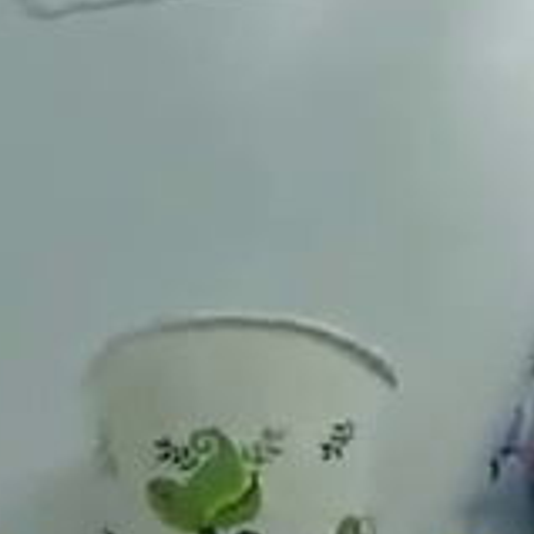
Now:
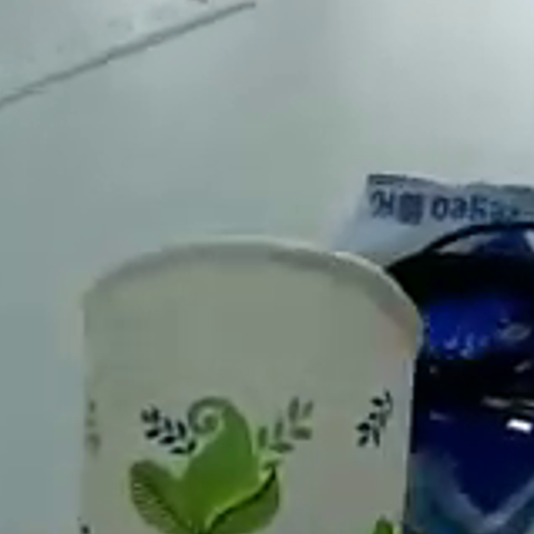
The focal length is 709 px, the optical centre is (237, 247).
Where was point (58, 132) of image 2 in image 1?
[202, 54]
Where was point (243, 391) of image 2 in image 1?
moved
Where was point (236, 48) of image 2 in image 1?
[426, 12]
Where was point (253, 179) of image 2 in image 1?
[443, 183]
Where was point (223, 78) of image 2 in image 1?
[410, 43]
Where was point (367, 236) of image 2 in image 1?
out of view
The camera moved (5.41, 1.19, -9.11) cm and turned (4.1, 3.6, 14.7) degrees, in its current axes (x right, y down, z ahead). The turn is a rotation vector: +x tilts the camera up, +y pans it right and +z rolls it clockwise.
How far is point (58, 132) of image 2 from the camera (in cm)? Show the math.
Match in image 1: (202, 54)
Lens distortion: too large to triangulate
Estimated depth ≈ 43.3 cm
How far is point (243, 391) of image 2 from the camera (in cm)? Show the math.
Match in image 1: it moved, so can't triangulate
Estimated depth ≈ 10.1 cm
